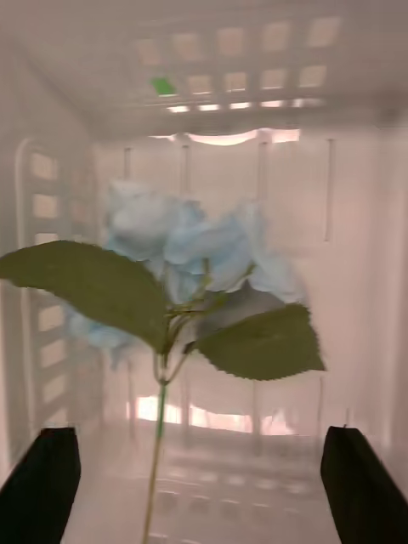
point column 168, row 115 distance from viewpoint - 25.7 centimetres.
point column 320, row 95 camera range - 23.4 centimetres.
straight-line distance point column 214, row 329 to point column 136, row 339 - 6.7 centimetres.
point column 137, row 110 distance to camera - 25.4 centimetres.
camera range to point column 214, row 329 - 27.0 centimetres.
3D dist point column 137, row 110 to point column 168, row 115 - 2.4 centimetres.
